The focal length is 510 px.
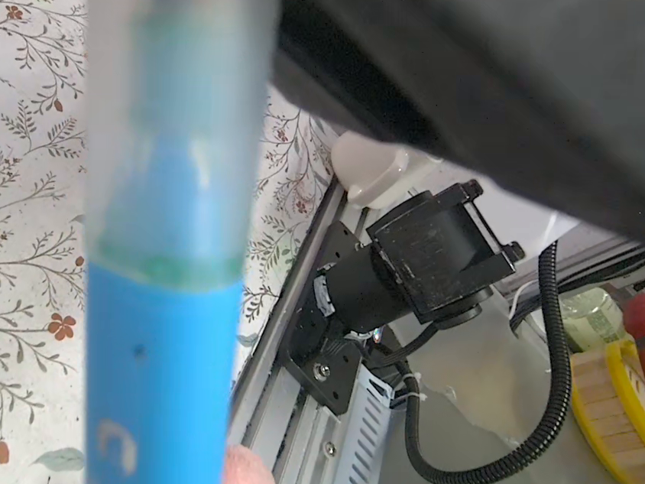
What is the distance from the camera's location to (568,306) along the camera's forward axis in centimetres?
86.9

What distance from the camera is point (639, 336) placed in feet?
2.699

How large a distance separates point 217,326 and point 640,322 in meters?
0.876

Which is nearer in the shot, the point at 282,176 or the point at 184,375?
the point at 184,375

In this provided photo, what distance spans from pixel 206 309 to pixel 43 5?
1.543 feet

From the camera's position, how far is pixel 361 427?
1.503 feet

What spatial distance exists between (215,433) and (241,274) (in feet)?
0.057

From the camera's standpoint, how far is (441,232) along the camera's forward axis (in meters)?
0.414

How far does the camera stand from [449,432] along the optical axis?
54.9 cm

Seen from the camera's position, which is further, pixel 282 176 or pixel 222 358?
pixel 282 176

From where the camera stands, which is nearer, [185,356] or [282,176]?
[185,356]

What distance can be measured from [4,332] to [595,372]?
71.1cm

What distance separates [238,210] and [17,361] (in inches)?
10.67

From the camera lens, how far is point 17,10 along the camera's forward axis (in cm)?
37.8

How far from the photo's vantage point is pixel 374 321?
471 mm

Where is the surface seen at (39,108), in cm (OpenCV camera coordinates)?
(-21.2, -9.6, 34.8)

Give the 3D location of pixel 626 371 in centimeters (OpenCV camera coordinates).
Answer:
(33.0, 14.2, 76.0)

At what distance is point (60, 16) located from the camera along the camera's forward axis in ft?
1.361

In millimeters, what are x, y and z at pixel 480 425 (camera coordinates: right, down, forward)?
(143, 171, 597)

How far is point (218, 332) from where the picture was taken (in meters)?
0.052

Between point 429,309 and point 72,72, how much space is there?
0.334m
